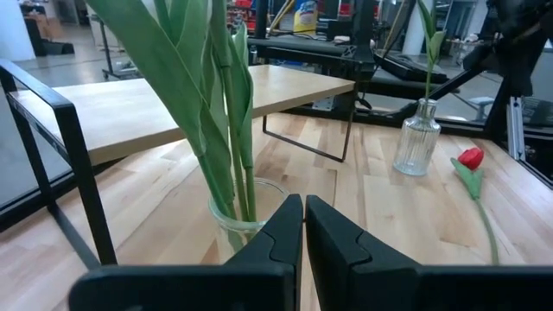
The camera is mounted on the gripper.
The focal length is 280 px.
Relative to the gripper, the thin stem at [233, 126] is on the left.
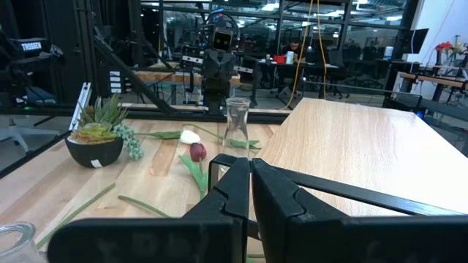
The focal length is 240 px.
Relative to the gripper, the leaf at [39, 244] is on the left.
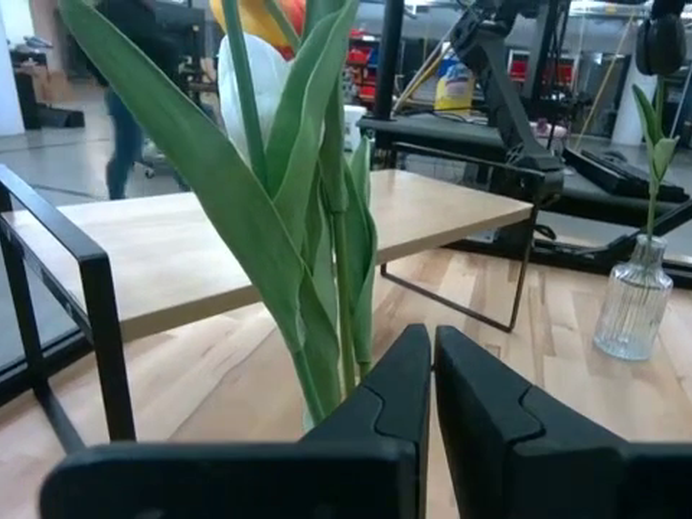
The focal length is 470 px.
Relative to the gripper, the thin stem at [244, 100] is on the left.
